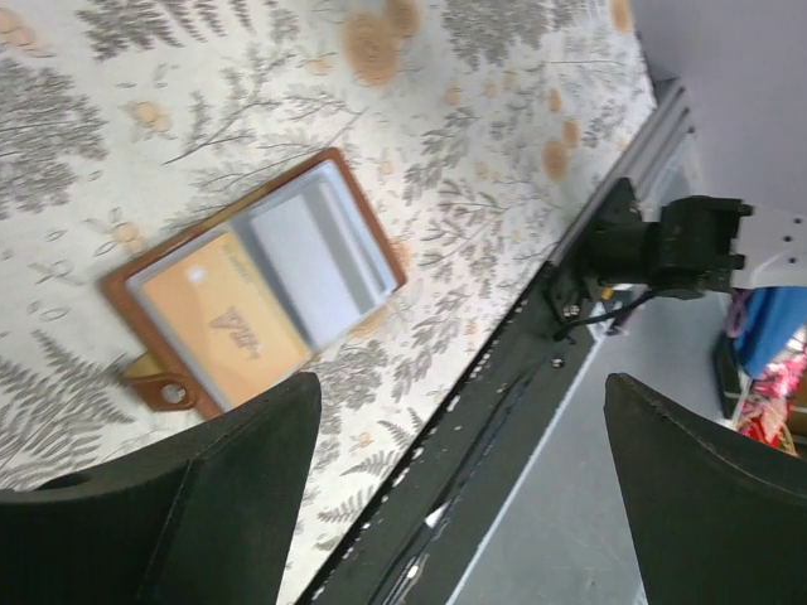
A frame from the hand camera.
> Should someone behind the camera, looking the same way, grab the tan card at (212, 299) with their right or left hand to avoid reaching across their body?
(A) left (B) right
A
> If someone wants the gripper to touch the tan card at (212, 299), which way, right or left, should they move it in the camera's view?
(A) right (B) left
B
